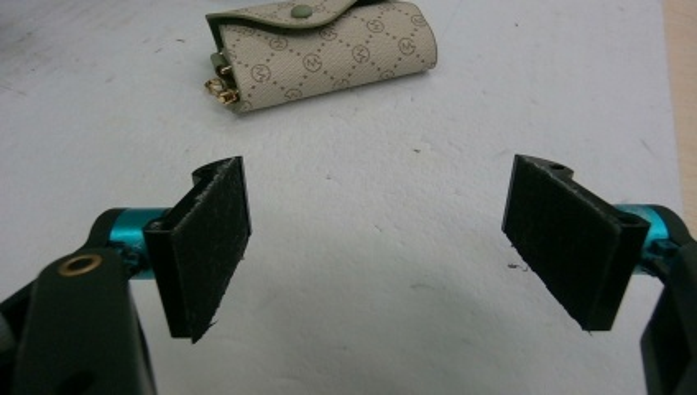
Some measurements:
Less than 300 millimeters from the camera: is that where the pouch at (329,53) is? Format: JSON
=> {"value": true}
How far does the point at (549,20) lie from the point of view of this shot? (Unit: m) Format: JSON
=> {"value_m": 0.224}
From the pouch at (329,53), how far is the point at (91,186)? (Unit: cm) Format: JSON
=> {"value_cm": 11.8}
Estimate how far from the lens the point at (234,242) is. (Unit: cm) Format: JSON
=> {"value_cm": 9.4}
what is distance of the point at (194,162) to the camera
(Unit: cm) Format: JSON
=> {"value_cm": 15.5}
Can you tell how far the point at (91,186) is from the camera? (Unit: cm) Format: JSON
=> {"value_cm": 14.7}
